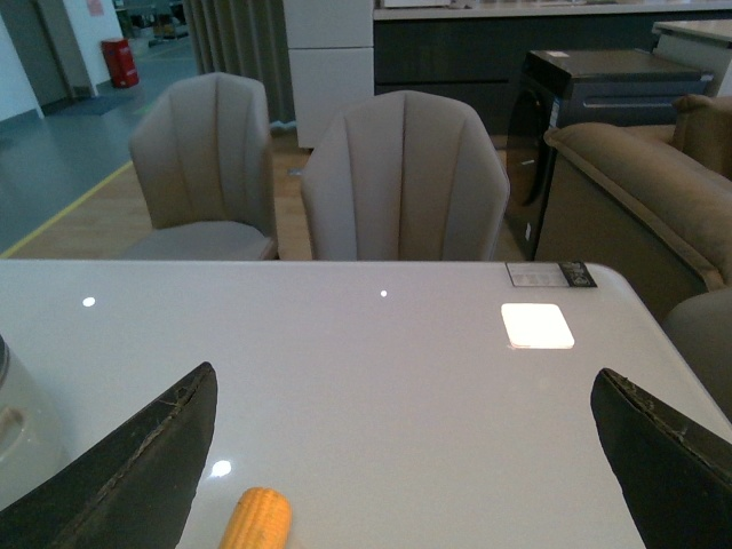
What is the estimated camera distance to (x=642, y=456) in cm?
8.3

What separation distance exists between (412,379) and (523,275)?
1.075ft

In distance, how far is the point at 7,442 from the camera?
374 mm

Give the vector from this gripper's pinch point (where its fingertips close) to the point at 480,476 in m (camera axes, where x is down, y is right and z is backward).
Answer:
(0.181, 0.111, -0.369)

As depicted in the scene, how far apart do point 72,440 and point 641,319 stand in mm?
771

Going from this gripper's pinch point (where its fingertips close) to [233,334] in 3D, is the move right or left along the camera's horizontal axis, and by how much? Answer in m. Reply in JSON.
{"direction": "left", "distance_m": 0.204}

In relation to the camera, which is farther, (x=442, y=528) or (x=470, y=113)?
(x=470, y=113)

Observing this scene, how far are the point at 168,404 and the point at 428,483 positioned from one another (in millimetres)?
433

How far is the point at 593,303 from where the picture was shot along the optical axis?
2.370ft

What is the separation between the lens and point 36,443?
0.407 meters

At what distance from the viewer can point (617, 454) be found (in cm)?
8.9

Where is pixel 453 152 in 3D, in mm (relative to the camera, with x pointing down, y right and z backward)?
(-284, 194, -1015)

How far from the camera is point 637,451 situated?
0.277 ft

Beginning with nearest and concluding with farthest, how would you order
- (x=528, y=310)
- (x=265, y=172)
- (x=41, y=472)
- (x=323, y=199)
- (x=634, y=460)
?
(x=634, y=460) → (x=41, y=472) → (x=528, y=310) → (x=323, y=199) → (x=265, y=172)

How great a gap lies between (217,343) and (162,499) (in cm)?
60.7

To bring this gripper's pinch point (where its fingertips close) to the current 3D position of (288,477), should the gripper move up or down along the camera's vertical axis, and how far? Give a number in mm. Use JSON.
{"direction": "down", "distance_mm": 178}

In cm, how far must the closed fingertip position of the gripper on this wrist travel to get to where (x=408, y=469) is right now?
41.5

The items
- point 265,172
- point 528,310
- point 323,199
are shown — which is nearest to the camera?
point 528,310

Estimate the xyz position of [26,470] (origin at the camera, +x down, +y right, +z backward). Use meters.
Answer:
(0.167, -0.297, -0.395)

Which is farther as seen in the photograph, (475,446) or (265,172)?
(265,172)

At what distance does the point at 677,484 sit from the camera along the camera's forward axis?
76 millimetres

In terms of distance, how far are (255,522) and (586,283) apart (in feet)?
2.086

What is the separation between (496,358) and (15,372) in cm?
53.7

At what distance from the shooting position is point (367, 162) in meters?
1.029

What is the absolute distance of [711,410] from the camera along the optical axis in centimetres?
53.5

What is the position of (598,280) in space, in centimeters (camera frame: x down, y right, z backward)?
(0.1, 39.9, -77.8)

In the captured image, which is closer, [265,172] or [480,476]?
[480,476]
